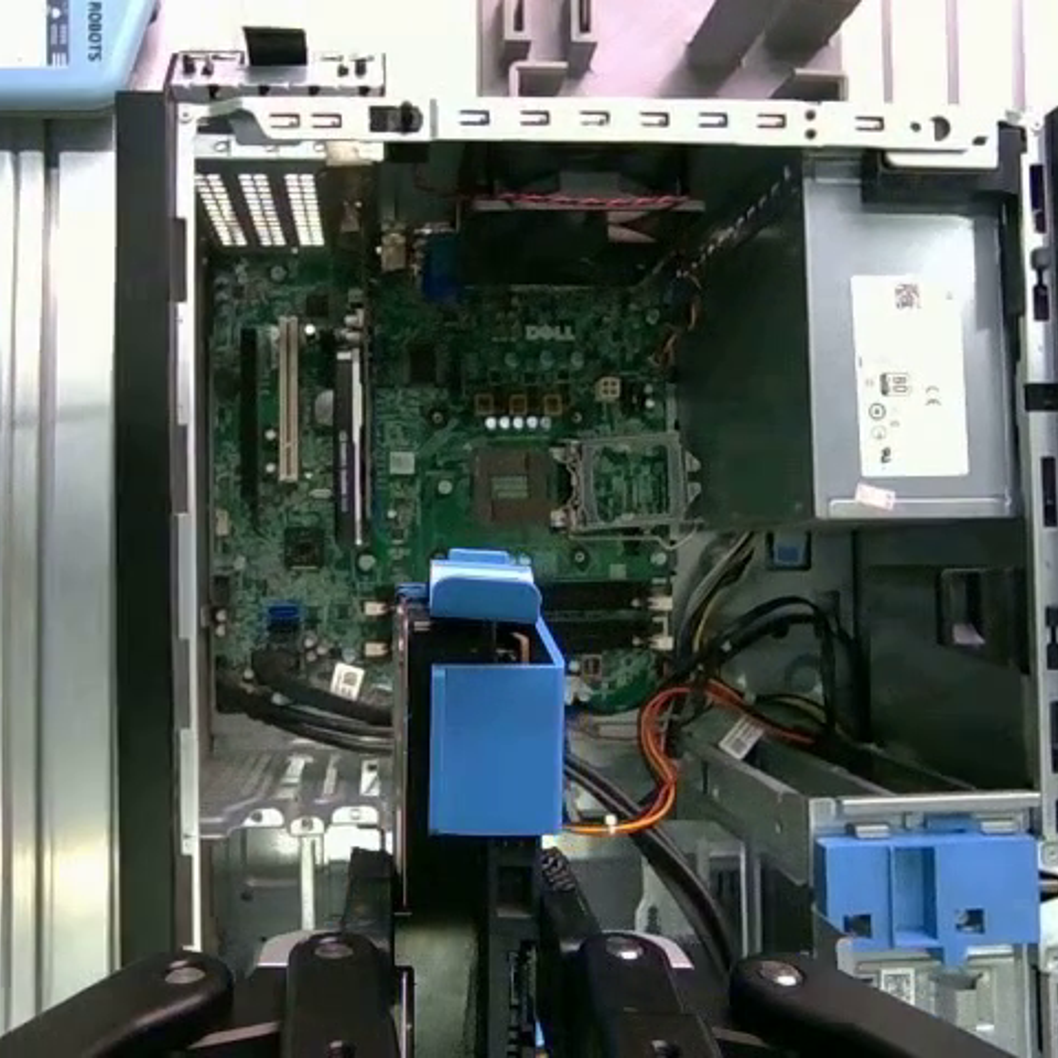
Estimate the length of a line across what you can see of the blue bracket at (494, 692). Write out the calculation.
Actual size ~ 1.8 cm
Opposite edges: (433, 693), (564, 692)
Size in the image = sqrt((564 - 433)**2 + (693 - 692)**2) = 131 px
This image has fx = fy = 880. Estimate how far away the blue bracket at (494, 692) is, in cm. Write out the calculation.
Distance = focal length * actual size / size in the image = 880 * 1.8 / 131 = 12.1 cm
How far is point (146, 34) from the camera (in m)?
0.48
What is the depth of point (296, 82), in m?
0.35
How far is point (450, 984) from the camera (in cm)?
13.3
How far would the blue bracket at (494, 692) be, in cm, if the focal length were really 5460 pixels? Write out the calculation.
Distance = focal length * actual size / size in the image = 5460 * 1.8 / 131 = 75.0 cm
